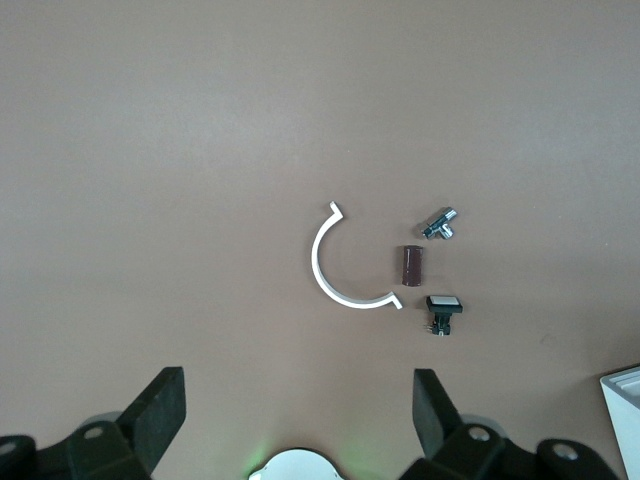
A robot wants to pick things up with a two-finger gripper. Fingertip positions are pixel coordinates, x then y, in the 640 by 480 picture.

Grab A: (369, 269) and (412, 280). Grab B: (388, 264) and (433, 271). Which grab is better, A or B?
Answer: B

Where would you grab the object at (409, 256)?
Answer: [[396, 264], [425, 265]]

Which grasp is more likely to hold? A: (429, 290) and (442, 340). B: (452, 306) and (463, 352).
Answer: A

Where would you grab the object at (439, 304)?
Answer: [[422, 310], [464, 304]]

